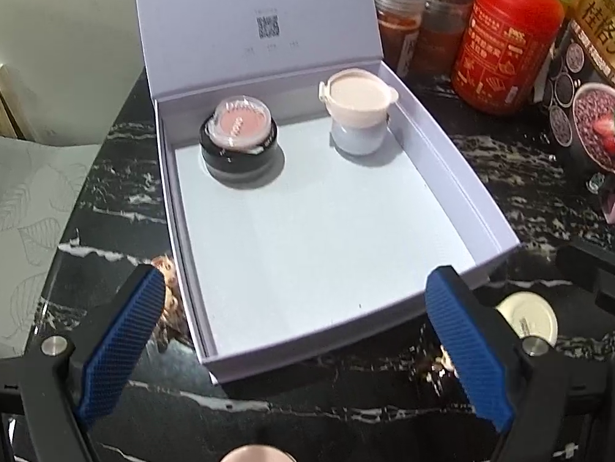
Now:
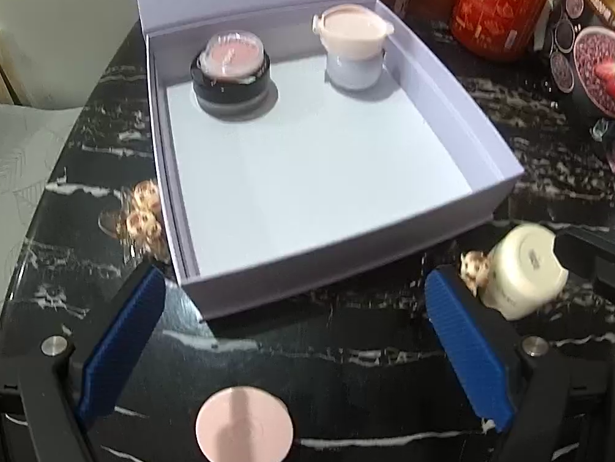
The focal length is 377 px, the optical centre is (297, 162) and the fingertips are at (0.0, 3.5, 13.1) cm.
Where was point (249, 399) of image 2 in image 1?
[263, 456]
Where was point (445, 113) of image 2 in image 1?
[447, 181]
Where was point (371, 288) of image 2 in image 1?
[374, 352]
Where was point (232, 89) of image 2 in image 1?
[241, 159]
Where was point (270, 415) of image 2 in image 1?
out of view
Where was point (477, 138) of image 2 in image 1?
[477, 208]
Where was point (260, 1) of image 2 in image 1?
[267, 66]
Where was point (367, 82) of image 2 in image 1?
[371, 148]
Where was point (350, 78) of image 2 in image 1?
[355, 145]
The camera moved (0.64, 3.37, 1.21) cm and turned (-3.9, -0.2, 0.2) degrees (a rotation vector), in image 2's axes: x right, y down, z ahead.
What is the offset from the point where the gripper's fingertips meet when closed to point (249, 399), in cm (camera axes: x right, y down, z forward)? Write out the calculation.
In image 1: (263, 456)
Lens distortion: noticeable, but triangulation still works here
Corrected for the turn = (263, 456) rotated by (3.9, 0.2, -0.2) degrees = (267, 417)
Disparity in x = 267 - 249 = 18 px
Pixels from centre = 267 - 297 = -30 px
Depth = (focal length × move right - pixels from centre × move ahead) / disparity = (377 × 0.64 - (-30) × 1.21) / 18 = (241.28 - (-36.3)) / 18 = 277.58 / 18 = 15.4 cm
Right of the camera ≈ -2.3 cm
Down from the camera ≈ 11.4 cm
From the fingertips = (right, down, depth) - fingertips = (-2.3, 11.4, 15.4) - (0.0, 3.5, 13.1) = (-2.3, 7.9, 2.3) cm
Between the fingers? no
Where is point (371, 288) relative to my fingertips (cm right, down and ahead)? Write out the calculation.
In image 1: (374, 352)
Lens distortion: too large to triangulate
Depth by eye ≈ 22.7 cm
Right of the camera ≈ 4.7 cm
Down from the camera ≈ 8.0 cm
From the fingertips = (right, down, depth) - fingertips = (4.7, 8.0, 22.7) - (0.0, 3.5, 13.1) = (4.7, 4.5, 9.6) cm
Between the fingers? no
